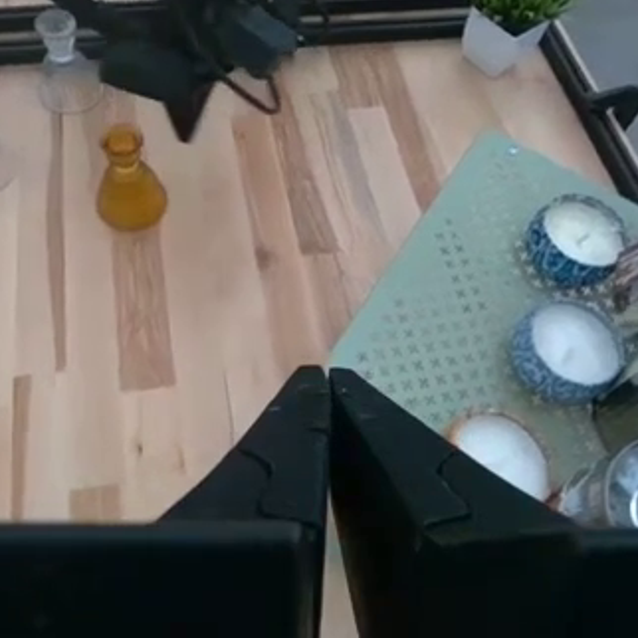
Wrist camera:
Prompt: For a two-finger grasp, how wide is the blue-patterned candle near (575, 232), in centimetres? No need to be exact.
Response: 6

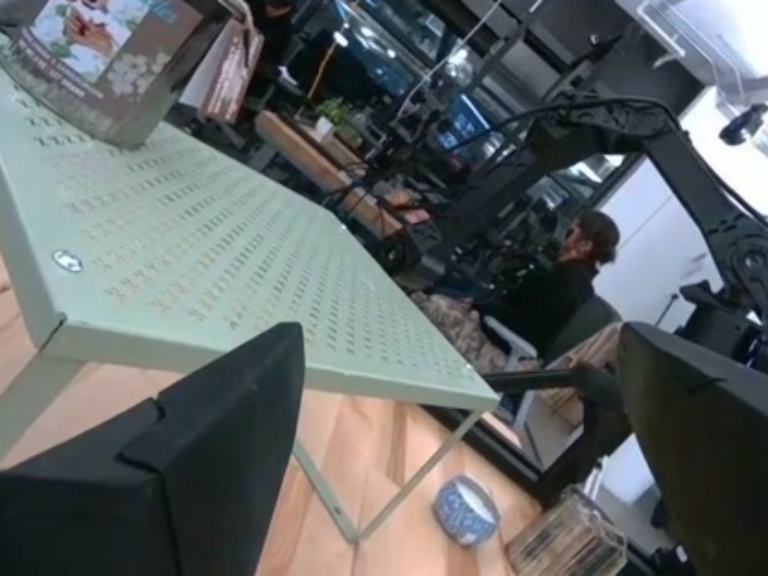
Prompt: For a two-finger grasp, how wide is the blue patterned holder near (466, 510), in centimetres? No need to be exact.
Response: 7

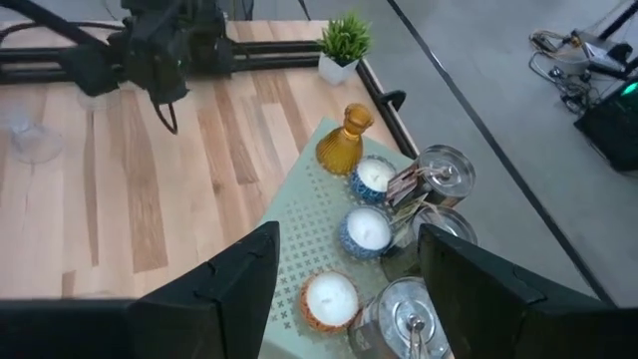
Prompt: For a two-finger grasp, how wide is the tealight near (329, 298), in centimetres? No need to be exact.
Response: 6

